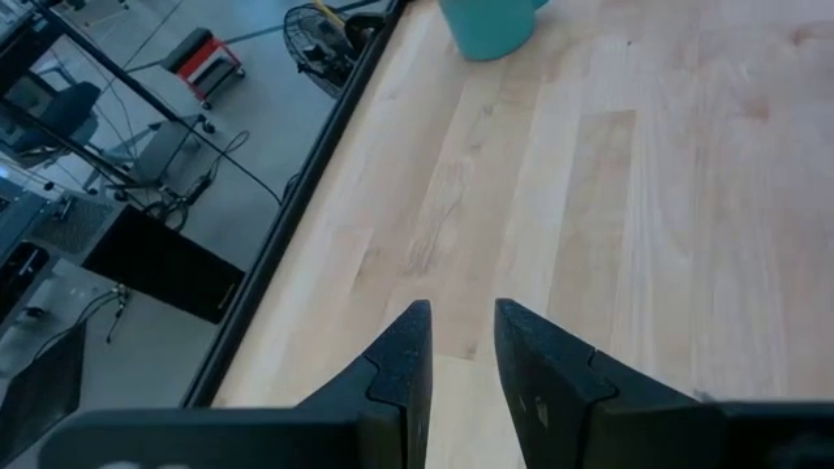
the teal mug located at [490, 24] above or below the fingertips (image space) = above
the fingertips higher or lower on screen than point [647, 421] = higher
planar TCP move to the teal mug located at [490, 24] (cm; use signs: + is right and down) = (+7, -12)
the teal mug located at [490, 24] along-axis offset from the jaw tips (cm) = 43
